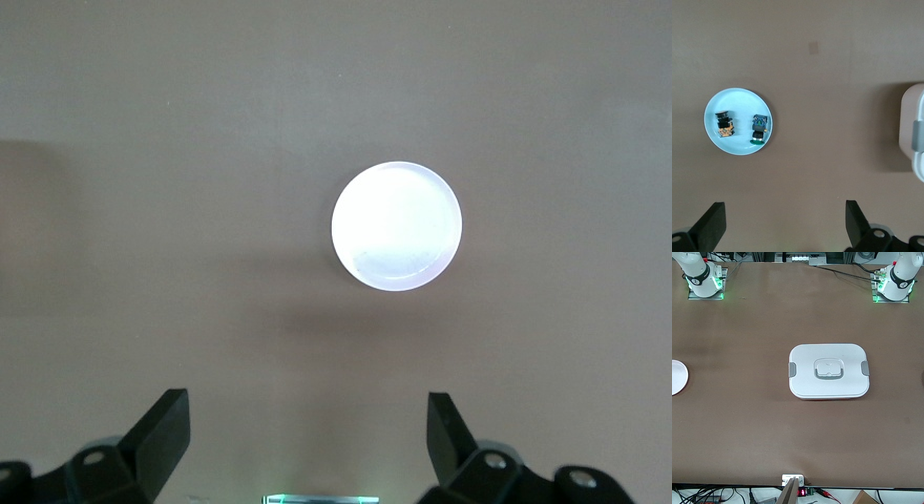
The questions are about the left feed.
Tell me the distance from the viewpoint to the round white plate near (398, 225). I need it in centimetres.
59.2
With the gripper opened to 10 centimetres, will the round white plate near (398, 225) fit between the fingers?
no
